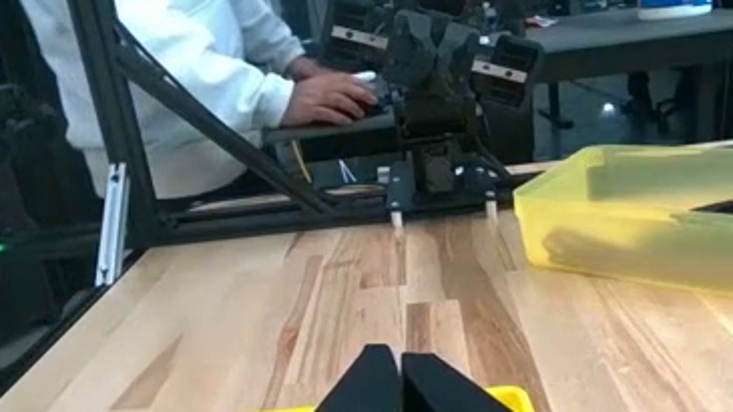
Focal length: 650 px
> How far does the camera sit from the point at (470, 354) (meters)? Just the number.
0.474
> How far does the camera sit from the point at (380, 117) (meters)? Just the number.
1.042
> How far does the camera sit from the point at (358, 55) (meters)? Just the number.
0.585
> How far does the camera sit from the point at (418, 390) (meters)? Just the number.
0.085
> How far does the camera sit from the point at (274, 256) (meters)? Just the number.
0.729
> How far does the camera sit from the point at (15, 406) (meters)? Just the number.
0.478
